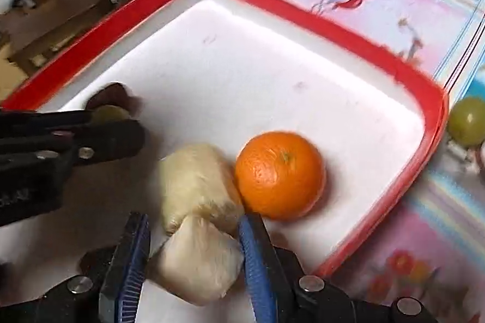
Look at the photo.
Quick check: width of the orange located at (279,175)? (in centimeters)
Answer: 3.8 cm
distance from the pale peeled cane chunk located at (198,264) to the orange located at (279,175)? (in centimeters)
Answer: 4.5 cm
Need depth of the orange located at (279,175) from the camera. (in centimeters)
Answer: 12.2 cm
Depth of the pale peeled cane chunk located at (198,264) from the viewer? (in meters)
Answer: 0.104 m
